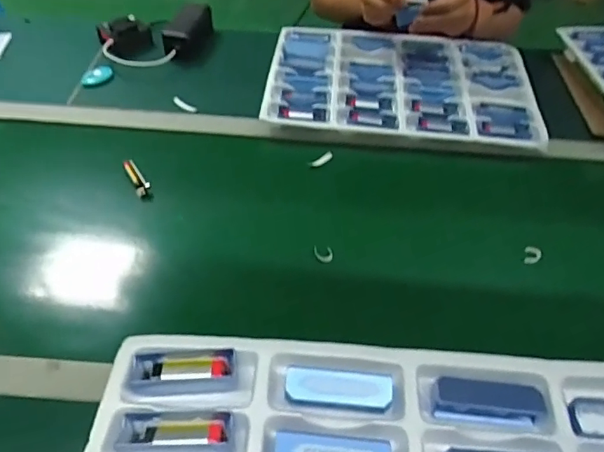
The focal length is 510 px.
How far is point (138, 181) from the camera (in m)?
0.728
